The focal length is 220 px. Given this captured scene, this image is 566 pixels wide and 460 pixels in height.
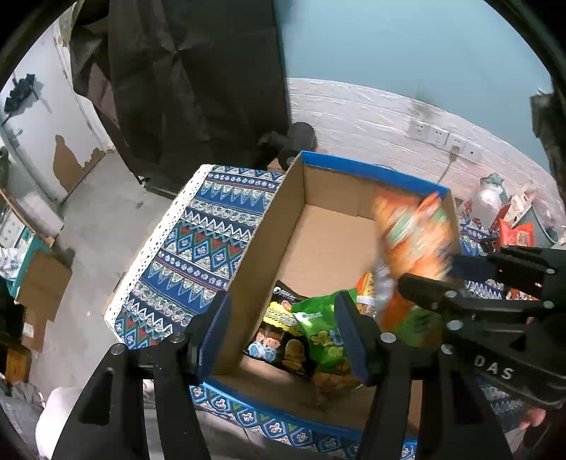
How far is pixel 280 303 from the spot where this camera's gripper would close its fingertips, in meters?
0.129

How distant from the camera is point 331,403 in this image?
0.667 feet

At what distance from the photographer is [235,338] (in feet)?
0.732

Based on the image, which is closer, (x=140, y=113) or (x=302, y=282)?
(x=302, y=282)

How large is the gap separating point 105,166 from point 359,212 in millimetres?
2135

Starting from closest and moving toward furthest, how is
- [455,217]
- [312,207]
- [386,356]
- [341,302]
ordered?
1. [386,356]
2. [341,302]
3. [455,217]
4. [312,207]

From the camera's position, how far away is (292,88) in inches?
29.15

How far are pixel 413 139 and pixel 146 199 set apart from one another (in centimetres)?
135.0

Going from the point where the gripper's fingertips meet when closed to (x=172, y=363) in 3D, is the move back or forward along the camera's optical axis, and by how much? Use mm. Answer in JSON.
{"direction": "back", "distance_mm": 73}

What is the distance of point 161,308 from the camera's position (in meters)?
0.285

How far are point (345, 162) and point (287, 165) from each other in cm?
55.0

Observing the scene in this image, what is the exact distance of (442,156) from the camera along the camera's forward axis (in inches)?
26.34

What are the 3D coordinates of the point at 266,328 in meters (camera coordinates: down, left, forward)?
(0.104, 0.017, 0.238)

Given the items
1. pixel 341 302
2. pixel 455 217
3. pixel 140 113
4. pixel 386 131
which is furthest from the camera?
pixel 386 131

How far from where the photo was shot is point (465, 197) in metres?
0.734

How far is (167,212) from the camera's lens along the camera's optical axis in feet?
1.299

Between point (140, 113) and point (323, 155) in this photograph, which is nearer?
point (323, 155)

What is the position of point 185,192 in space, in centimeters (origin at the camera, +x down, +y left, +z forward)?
(-9.8, 20.5, 42.5)

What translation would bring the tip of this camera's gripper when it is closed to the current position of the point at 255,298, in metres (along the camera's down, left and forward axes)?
(0.037, 0.031, 0.123)

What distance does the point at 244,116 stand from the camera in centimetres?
59.4

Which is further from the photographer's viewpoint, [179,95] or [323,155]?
[179,95]

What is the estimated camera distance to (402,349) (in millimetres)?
63

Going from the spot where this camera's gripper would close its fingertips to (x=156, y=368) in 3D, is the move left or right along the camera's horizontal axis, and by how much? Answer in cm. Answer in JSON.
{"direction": "left", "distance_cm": 4.1}

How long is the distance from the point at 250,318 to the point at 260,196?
0.744ft

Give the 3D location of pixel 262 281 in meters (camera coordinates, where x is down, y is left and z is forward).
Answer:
(0.053, 0.024, 0.264)

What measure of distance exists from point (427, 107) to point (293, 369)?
88.6cm

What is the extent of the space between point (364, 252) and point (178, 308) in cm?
29.8
